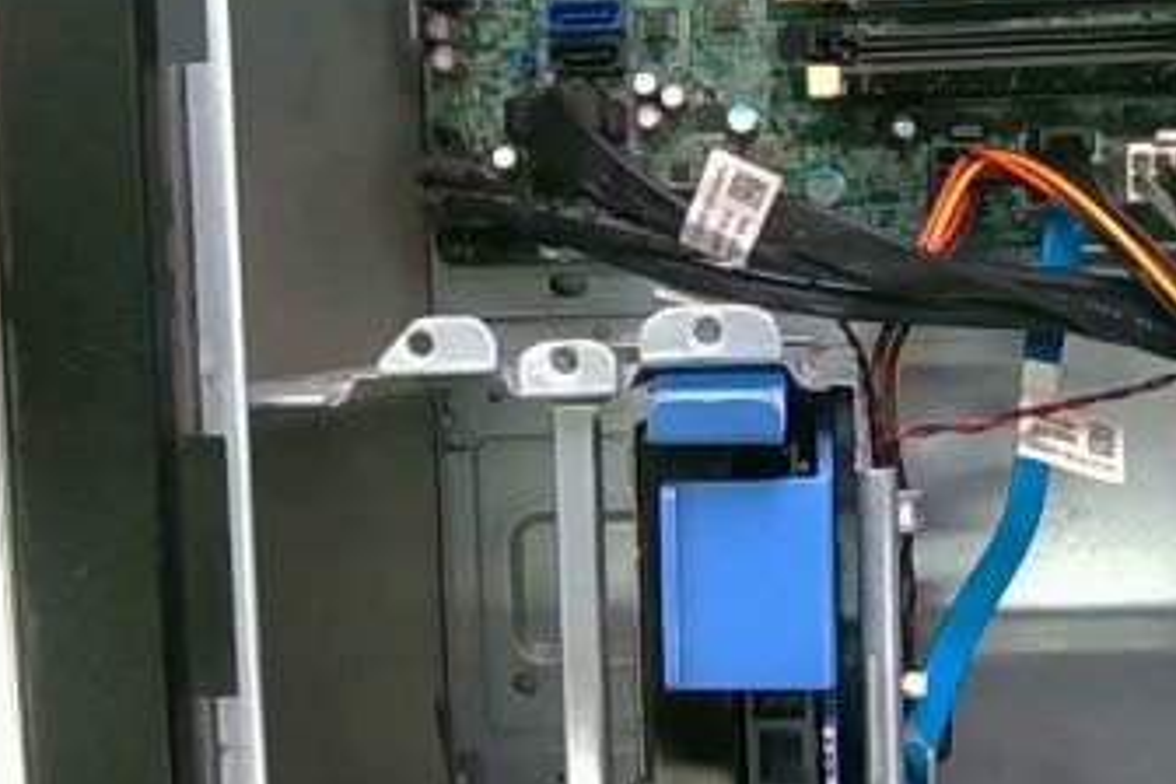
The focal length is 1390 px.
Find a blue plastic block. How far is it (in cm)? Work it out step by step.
Position in the image: (750, 593)
Endpoints: (747, 484), (747, 691)
Span in the image = 691 - 484 = 207 px
Actual span ≈ 2.6 cm
Depth = focal length · actual span / span in the image = 1390 · 2.6 / 207 = 17.5 cm
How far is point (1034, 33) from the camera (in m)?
0.297
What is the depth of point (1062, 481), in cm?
32.9
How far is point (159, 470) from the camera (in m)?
0.162
